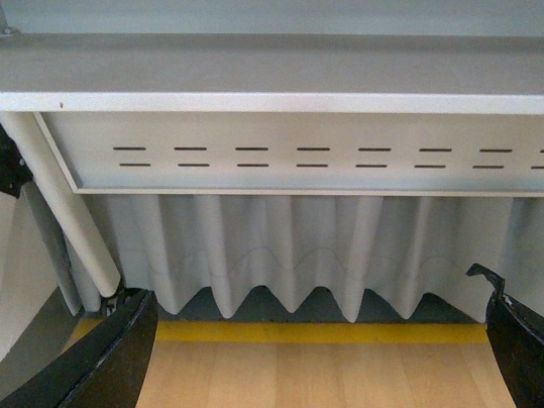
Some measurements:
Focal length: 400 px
Q1. Would point (359,313) be farther from the viewpoint than point (321,381)?
A1. Yes.

Q2. In terms of depth, which comes first from the camera: point (471,241) or point (148,178)? Use a full sentence.
A2. Between point (471,241) and point (148,178), the lens is nearest to point (148,178).

Q3. How far apart, point to point, are point (148,178) and point (471,241)? Use a full sentence.
A3. Point (471,241) lies at a distance from point (148,178) of about 56.5 cm.

Q4. Between point (378,377) and point (58,250), how far is it? Use a full sentence.
A4. A straight line from point (58,250) to point (378,377) would be 62.4 cm long.

Q5. how far away is point (359,313) from point (321,381)
Use a full sentence.
A5. The real-world distance between point (321,381) and point (359,313) is approximately 17.5 cm.

